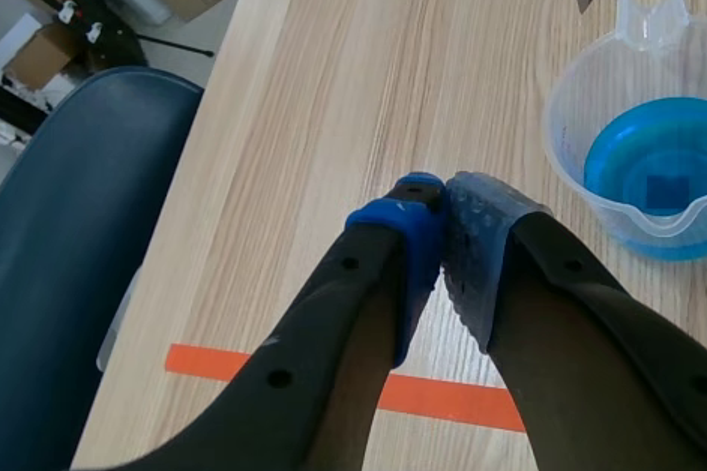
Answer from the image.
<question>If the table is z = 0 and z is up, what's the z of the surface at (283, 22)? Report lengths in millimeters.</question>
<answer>~0 millimetres</answer>
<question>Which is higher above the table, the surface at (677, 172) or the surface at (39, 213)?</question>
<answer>The surface at (39, 213)</answer>
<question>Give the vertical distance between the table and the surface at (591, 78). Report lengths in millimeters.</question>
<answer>~75 millimetres</answer>
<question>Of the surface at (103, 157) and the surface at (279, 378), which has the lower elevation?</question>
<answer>The surface at (103, 157)</answer>
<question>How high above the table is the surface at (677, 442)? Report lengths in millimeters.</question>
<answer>~229 millimetres</answer>
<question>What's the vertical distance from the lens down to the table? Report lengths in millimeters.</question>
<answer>~301 millimetres</answer>
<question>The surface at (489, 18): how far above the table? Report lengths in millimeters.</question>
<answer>~0 millimetres</answer>
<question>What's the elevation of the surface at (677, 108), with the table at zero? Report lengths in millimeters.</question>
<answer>~37 millimetres</answer>
